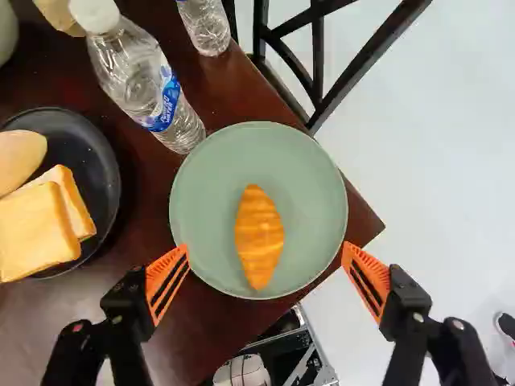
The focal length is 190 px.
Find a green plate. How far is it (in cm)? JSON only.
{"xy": [314, 181], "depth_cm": 28.9}
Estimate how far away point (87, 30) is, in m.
0.12
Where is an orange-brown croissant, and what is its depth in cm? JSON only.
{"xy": [259, 236], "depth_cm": 24.8}
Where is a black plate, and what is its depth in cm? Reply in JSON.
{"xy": [105, 172], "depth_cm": 28.6}
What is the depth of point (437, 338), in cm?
9.9
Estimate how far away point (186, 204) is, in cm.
28.0
